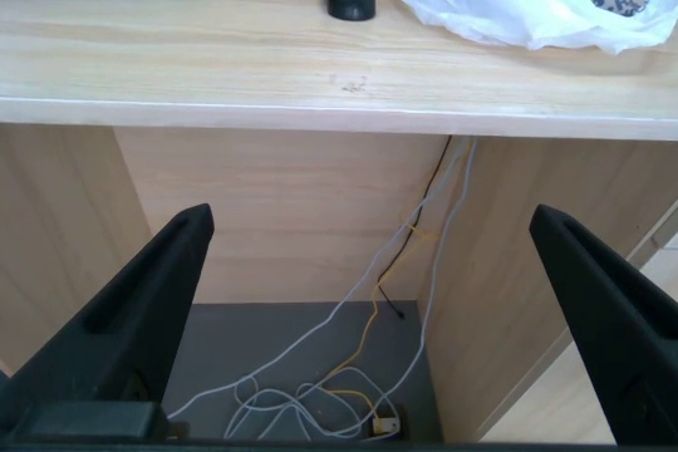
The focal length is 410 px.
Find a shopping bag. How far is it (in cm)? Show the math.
Position in the image: (534, 19)
Endpoints: (442, 26), (674, 26)
Size in pixels = 674 - 442 = 232 px
Actual size ~ 20.9 cm
Depth = focal length * actual size / size in pixels = 410 * 20.9 / 232 = 36.9 cm
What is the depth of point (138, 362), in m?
0.082
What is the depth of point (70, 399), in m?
0.067
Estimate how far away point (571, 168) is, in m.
0.544
